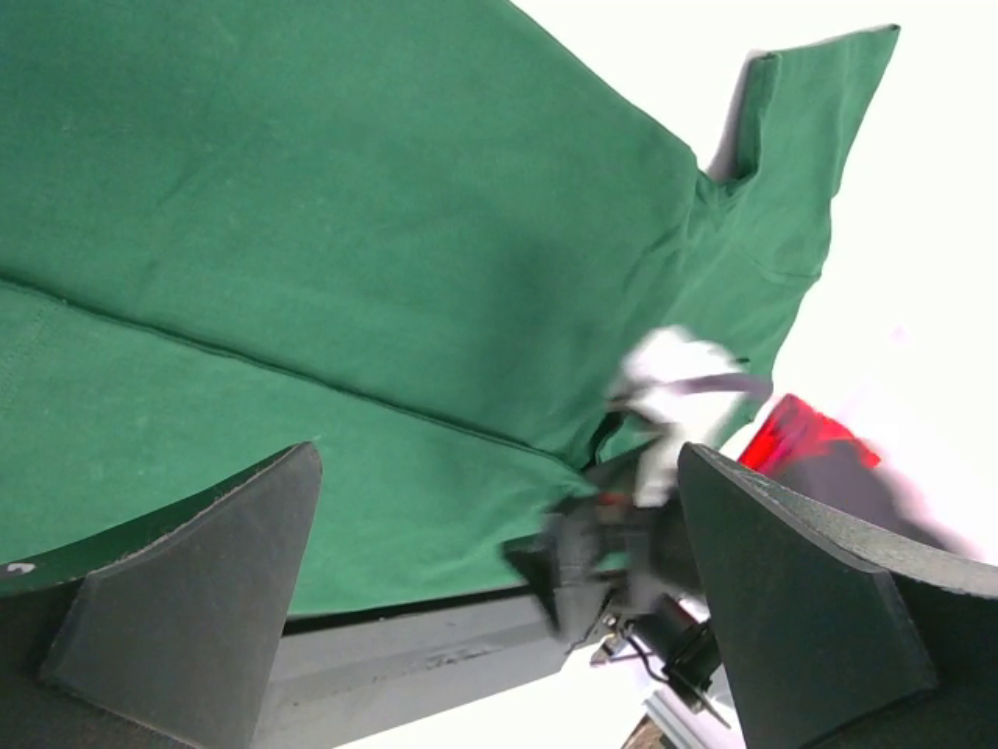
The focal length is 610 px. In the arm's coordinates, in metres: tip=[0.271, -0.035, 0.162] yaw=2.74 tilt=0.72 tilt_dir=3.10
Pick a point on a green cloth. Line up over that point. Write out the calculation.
Green cloth: at (371, 230)
Spot straight below the gripper: (266, 255)
Error right in the image ≈ 0.046 m
Error up in the image ≈ -0.002 m
Image right, in the arm's axes = (cos(yaw), sin(yaw)) = (cos(2.74), sin(2.74)) = (-0.920, 0.391)
Image up, in the arm's axes = (-sin(yaw), cos(yaw)) = (-0.391, -0.920)
Move = error right × image right + error up × image up = 0.046 × (-0.920, 0.391) + (-0.002) × (-0.391, -0.920) = (-0.042, 0.020) m
Target = tip + move = (0.271, -0.035) + (-0.042, 0.020) = (0.229, -0.015) m
Distance to move = √((-0.042)² + 0.020²) = 0.047 m
Lined up before the move (within 0.02 m)? 0.047 ≥ 0.02, so no
